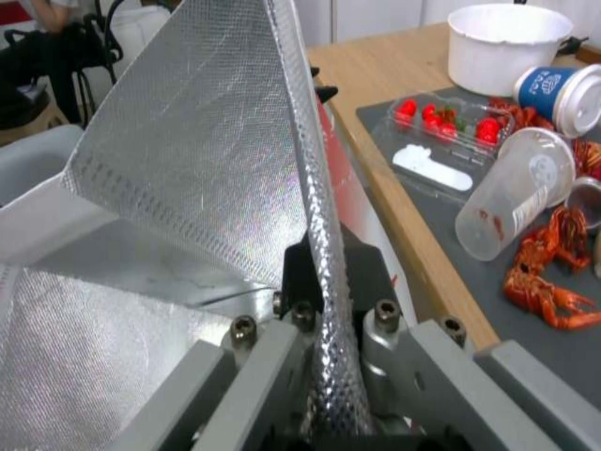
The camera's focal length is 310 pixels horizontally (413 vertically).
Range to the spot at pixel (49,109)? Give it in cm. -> roughly 149.3 cm
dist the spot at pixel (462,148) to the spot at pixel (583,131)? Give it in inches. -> roughly 7.8 in
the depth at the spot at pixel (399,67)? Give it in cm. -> roughly 75.4 cm
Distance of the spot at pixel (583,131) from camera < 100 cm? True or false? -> true
